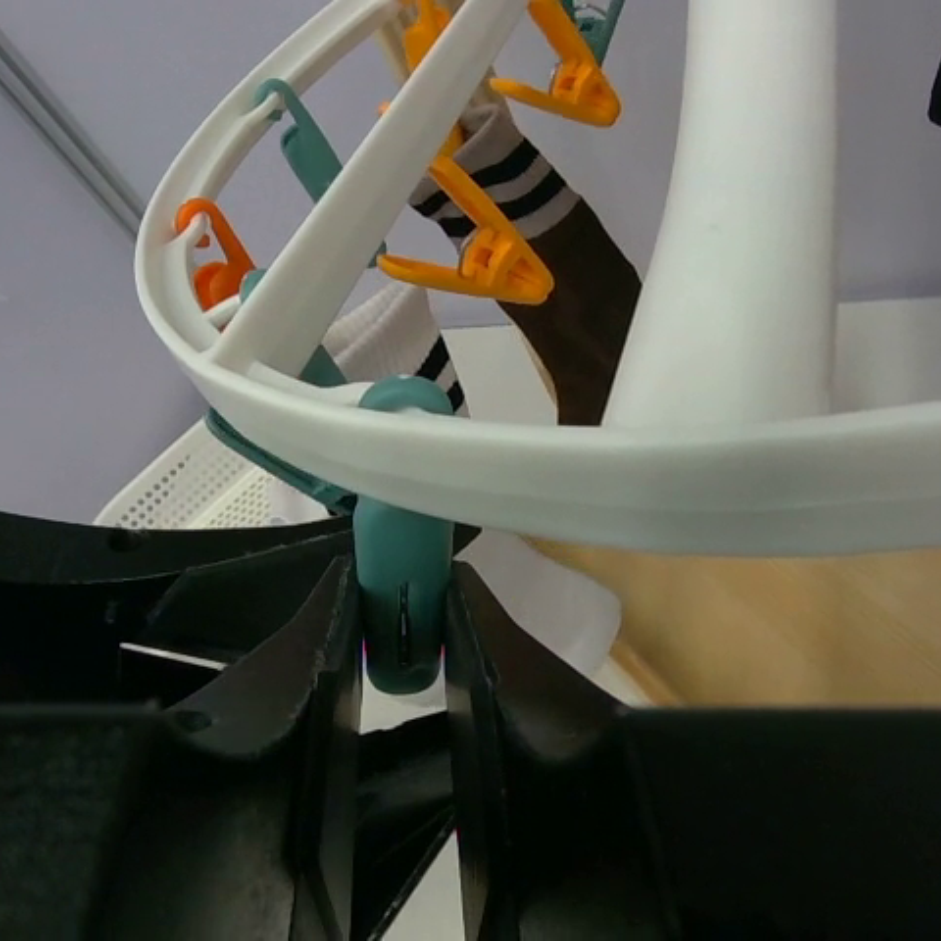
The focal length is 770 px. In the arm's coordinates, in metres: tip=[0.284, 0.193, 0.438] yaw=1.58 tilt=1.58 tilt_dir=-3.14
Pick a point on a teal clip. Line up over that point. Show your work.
Teal clip: at (402, 547)
Spot straight below the gripper: (404, 578)
Error right in the picture ≈ 0.012 m
Error up in the picture ≈ -0.012 m, ignoring height (the point only appears above the landing spot because of the viewpoint)
Picture right, in the arm's axes = (cos(yaw), sin(yaw)) = (cos(1.58), sin(1.58)) = (-0.009, 1.000)
Picture up, in the arm's axes = (-sin(yaw), cos(yaw)) = (-1.000, -0.009)
Move = error right × picture right + error up × picture up = 0.012 × (-0.009, 1.000) + (-0.012) × (-1.000, -0.009) = (0.012, 0.012) m
Goal = tip + move = (0.284, 0.193) + (0.012, 0.012) = (0.296, 0.205) m
Distance to move = √(0.012² + 0.012²) = 0.017 m
Lined up to begin with (within 0.02 m)? 0.017 < 0.02, so yes
